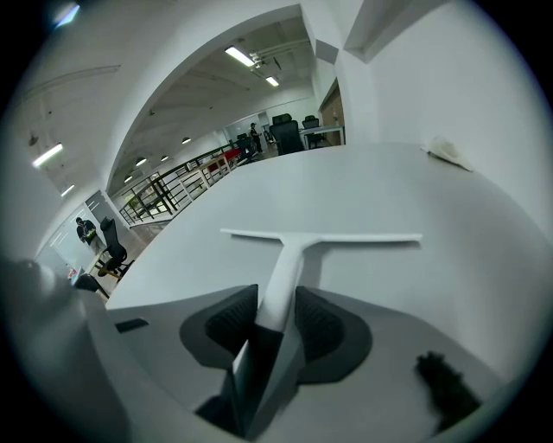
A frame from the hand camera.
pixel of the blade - x=322, y=236
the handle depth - 9.9 centimetres.
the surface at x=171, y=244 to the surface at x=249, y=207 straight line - 19.8 centimetres.
